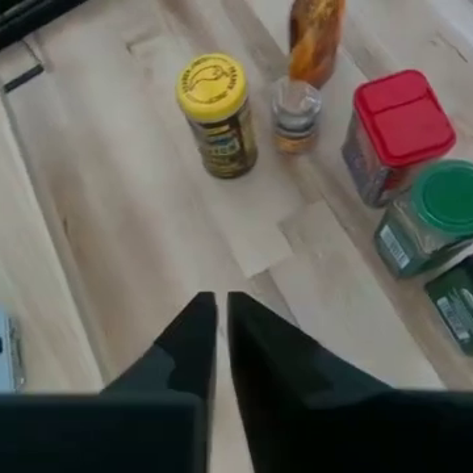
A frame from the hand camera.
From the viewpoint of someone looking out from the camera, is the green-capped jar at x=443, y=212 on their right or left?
Right
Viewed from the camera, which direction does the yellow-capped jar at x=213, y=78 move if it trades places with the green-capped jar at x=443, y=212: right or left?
Right
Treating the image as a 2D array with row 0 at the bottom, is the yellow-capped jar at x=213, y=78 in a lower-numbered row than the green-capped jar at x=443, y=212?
No
